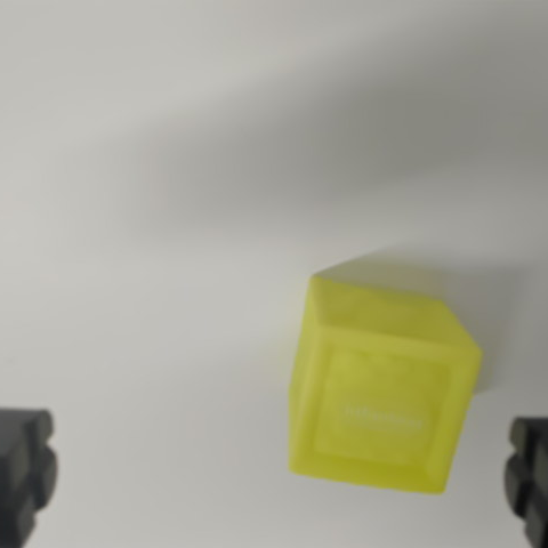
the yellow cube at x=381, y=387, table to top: 54 mm.
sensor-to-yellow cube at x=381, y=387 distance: 192 mm.
